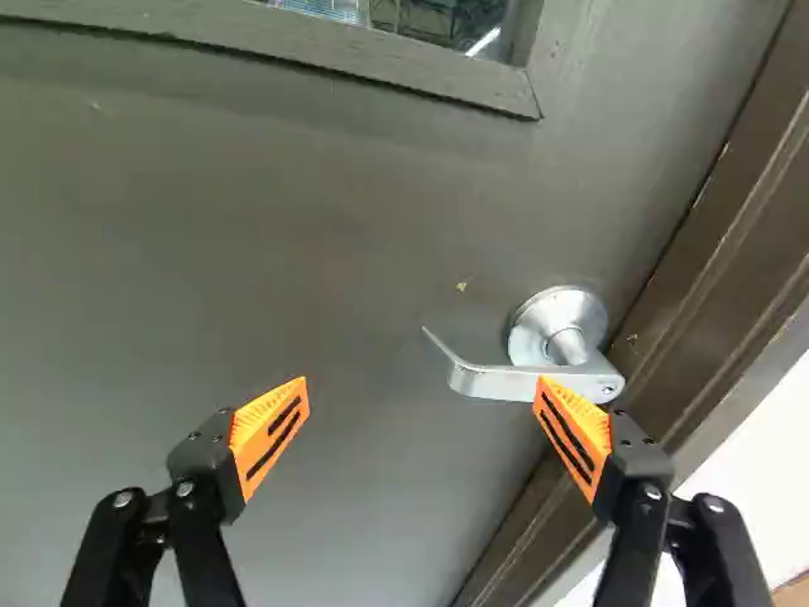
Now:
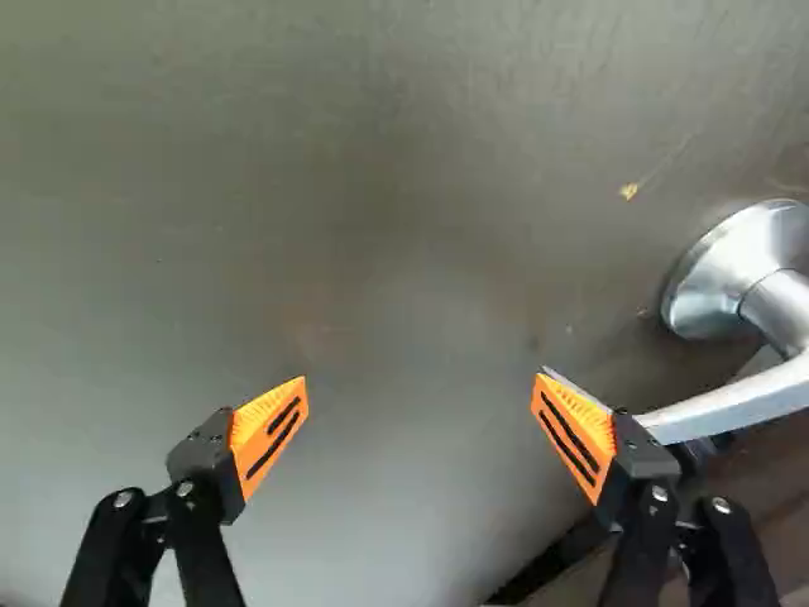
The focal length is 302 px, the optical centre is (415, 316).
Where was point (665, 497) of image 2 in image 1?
on the gripper
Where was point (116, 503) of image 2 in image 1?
on the gripper
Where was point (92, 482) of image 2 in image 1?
[149, 442]
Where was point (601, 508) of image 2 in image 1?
on the gripper
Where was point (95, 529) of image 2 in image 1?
on the gripper
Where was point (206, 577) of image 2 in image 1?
on the gripper
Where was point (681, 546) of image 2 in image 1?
on the gripper
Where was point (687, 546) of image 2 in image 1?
on the gripper
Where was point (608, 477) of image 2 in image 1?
on the gripper
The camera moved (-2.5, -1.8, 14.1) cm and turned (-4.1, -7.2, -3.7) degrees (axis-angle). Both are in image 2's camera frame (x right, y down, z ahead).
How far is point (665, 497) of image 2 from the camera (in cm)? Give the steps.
Match in image 1: it moves with the camera, so can't triangulate
Estimated depth ≈ 10.1 cm
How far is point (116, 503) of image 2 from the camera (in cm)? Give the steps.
Match in image 1: it moves with the camera, so can't triangulate
Estimated depth ≈ 9.8 cm
